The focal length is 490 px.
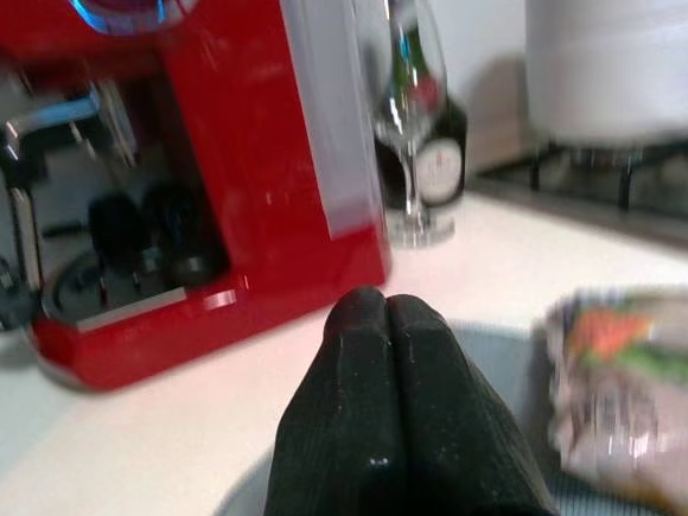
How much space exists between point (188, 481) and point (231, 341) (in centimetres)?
11.1

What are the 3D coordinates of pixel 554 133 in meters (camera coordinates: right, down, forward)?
(0.208, -0.123, 0.471)

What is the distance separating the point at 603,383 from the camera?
18.8 cm

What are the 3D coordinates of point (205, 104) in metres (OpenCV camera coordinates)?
(-0.081, -0.090, 0.282)

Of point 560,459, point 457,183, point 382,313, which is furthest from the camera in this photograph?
point 457,183

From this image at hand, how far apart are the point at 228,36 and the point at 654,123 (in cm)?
36.6

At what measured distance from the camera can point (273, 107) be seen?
0.971 feet

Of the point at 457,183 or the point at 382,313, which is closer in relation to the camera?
the point at 382,313

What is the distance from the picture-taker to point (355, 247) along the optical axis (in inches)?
13.74

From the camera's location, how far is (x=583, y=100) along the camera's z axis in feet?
1.432

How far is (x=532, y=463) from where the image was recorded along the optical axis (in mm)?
60

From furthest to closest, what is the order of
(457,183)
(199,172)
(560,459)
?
(457,183), (199,172), (560,459)

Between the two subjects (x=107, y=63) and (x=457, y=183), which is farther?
(x=457, y=183)

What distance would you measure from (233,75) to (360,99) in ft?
0.322

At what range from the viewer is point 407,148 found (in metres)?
0.431

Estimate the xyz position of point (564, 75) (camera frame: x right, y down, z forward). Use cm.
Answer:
(20.4, -16.9, 44.1)

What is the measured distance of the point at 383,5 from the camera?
1.556 feet

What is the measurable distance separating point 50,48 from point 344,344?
249mm

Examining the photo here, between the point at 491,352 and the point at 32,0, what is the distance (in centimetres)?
29.1

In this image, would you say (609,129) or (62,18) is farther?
(609,129)

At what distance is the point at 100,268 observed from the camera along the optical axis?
0.402 meters

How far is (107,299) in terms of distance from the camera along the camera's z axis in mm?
349

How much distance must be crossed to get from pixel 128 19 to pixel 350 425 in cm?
26.2
